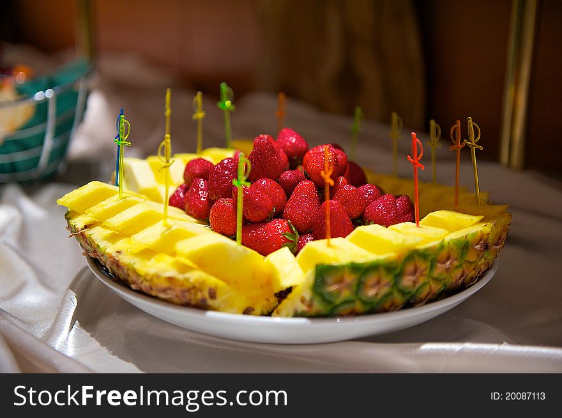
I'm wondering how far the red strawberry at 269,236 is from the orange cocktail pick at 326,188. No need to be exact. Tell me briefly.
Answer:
Somewhere around 60 mm.
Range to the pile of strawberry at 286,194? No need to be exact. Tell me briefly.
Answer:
706 mm.
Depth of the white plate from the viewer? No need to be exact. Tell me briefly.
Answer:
Depth: 586 mm.
